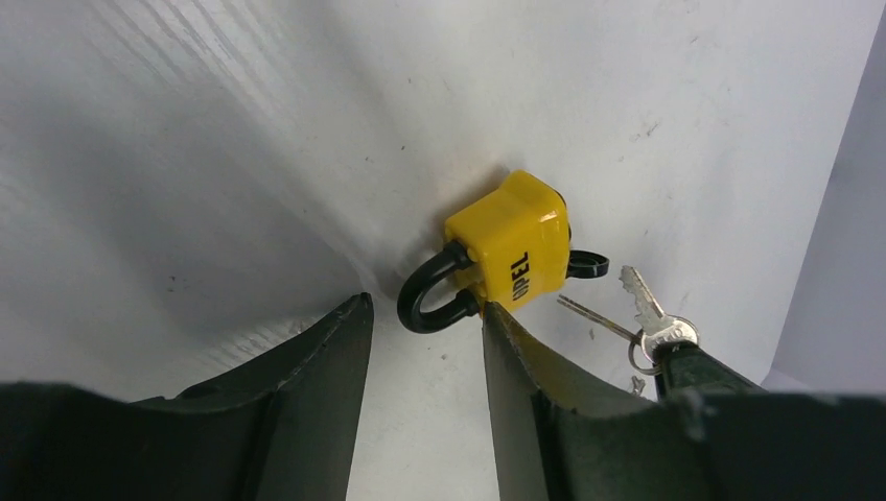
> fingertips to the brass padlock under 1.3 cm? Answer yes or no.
No
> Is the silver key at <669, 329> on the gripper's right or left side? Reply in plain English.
The answer is right.
